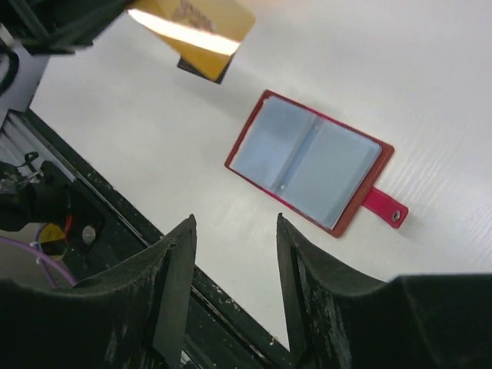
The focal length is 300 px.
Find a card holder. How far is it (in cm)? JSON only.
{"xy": [310, 161], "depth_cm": 31.4}
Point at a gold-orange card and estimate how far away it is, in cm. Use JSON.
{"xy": [205, 30], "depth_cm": 21.3}
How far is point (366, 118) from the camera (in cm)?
29.9
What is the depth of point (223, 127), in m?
0.376
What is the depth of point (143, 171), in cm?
43.3
